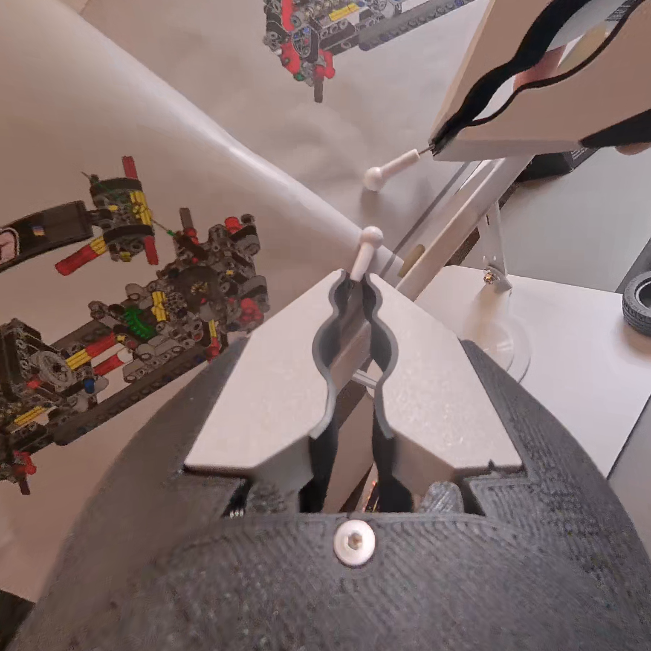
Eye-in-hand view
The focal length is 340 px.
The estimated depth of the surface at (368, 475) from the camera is 32.1 cm.
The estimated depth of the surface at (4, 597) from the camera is 275.0 cm.
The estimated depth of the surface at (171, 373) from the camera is 15.8 cm.
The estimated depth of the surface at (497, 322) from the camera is 28.7 cm.
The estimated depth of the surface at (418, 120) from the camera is 15.2 cm.
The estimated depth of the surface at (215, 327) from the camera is 15.4 cm.
